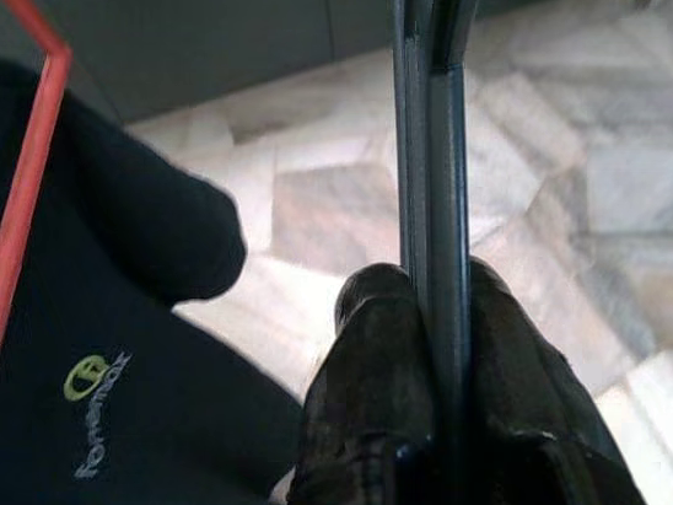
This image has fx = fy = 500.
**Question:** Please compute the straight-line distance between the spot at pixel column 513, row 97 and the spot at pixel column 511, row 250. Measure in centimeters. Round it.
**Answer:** 36 centimeters

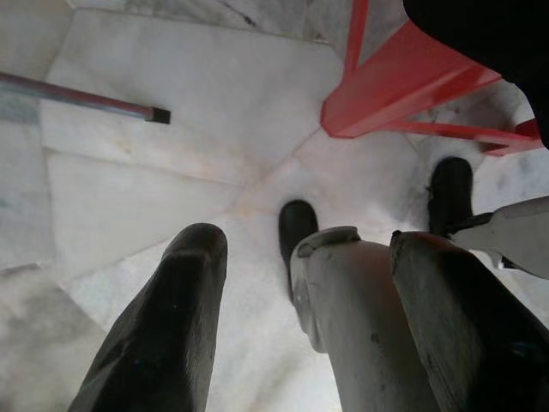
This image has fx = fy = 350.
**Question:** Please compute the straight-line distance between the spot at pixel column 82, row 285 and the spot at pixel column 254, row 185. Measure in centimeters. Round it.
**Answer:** 36 centimeters

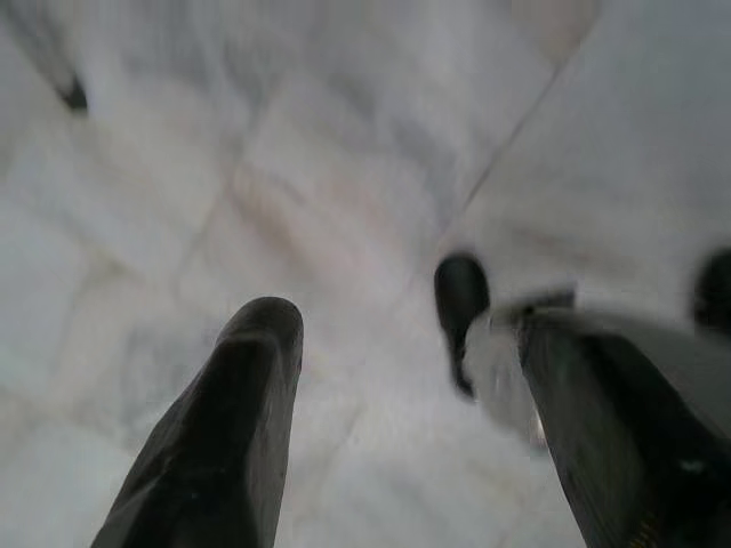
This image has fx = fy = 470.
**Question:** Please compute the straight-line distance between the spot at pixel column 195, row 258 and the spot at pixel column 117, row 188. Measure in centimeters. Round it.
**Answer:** 14 centimeters

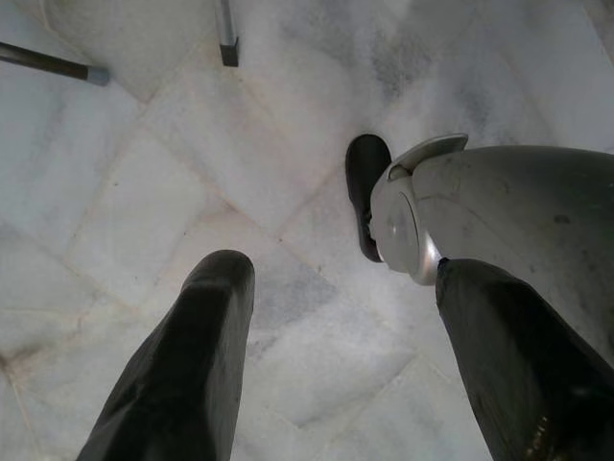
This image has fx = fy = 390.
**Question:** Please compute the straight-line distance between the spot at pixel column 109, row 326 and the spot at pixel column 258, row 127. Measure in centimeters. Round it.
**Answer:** 42 centimeters

